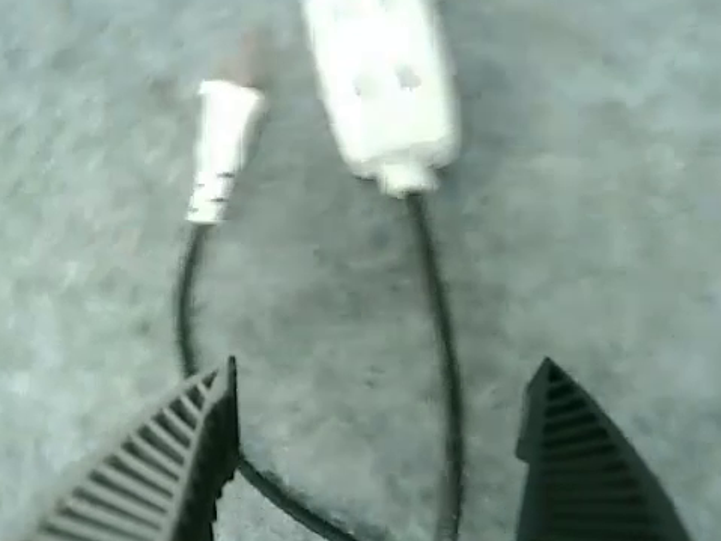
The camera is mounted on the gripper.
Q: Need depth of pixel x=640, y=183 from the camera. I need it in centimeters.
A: It's roughly 16.6 centimeters from the lens.
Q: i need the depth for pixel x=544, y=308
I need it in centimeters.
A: 16.8 centimeters, roughly.
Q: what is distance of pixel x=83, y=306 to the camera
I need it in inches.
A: It's roughly 7.2 inches from the lens.
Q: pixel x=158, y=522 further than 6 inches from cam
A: No.
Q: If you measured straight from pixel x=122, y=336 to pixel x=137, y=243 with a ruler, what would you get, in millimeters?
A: Roughly 26 millimeters in a straight line.
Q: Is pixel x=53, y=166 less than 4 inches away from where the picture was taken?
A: No.
